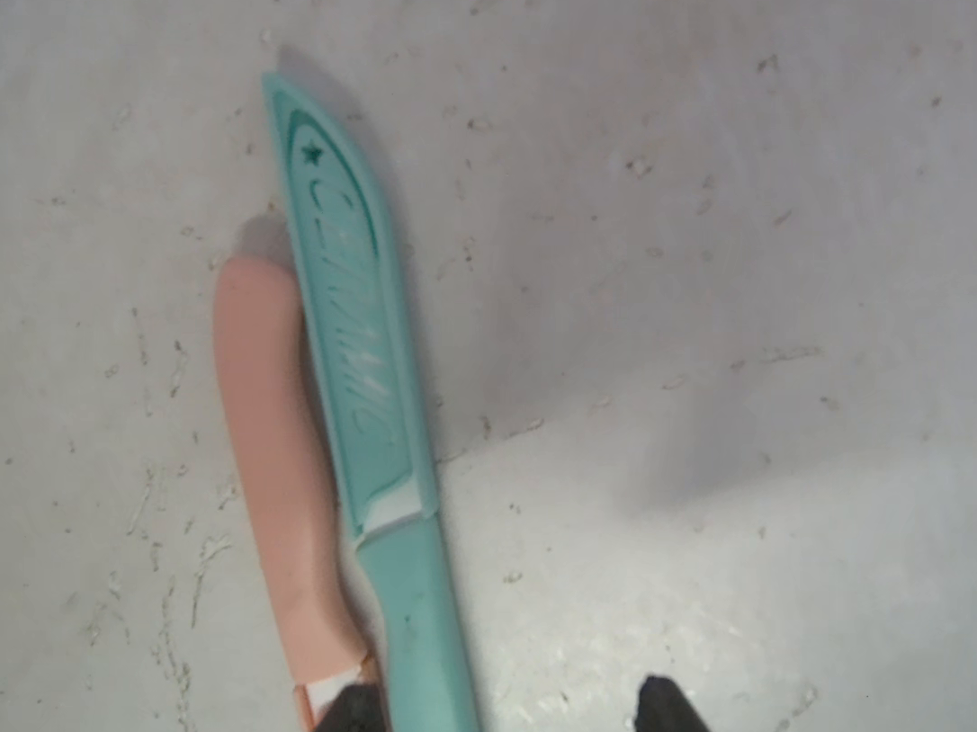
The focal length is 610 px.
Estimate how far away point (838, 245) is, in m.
0.11
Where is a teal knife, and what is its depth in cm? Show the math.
Position in the image: (341, 222)
Edge pixels: (339, 495), (434, 478)
Apparent size = sqrt((434 - 339)^2 + (495 - 478)^2) = 97 px
Physical size ≈ 2.0 cm
Distance = focal length * physical size / apparent size = 610 * 2.0 / 97 = 12.6 cm
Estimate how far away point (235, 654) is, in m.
0.15
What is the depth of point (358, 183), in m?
0.12
